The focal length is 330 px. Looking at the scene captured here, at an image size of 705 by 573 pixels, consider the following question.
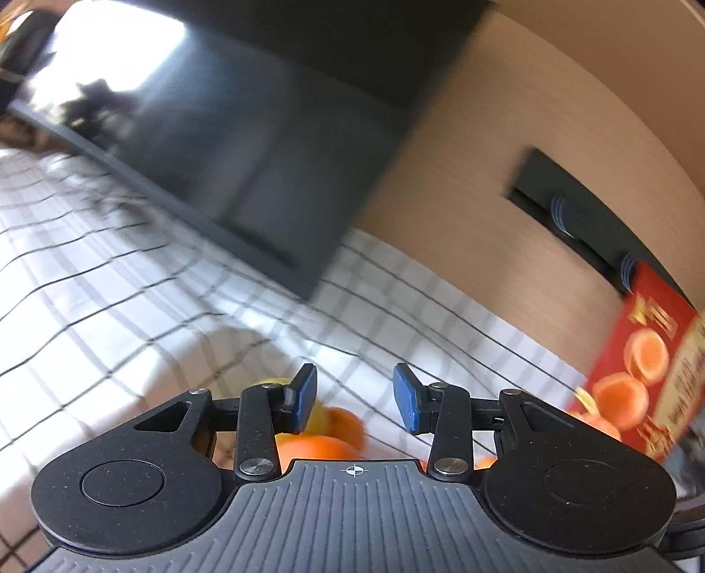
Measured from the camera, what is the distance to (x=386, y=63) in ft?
0.88

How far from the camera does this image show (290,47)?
10.62 inches

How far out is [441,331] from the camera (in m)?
0.43

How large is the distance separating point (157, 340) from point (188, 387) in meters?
0.04

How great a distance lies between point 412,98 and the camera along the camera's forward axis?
0.885 ft

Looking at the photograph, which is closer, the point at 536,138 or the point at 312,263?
the point at 312,263

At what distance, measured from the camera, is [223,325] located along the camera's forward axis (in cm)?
25.6

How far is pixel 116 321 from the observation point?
183 mm

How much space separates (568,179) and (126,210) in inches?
23.84

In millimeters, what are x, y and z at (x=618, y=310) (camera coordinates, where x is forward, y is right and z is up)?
(391, 417, -31)

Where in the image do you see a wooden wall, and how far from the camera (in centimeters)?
(507, 176), 39.1 centimeters

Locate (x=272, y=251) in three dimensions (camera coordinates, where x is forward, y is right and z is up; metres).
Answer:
(0.287, -0.071, 0.035)

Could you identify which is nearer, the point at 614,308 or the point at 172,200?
the point at 172,200

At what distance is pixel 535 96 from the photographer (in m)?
0.36

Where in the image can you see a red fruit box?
(647, 366)

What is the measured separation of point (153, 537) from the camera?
0.04 metres

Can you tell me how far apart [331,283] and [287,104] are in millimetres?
203

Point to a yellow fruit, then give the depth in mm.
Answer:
(320, 419), 216 mm

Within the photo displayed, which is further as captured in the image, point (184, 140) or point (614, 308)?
point (614, 308)

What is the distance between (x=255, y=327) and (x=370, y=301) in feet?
0.44
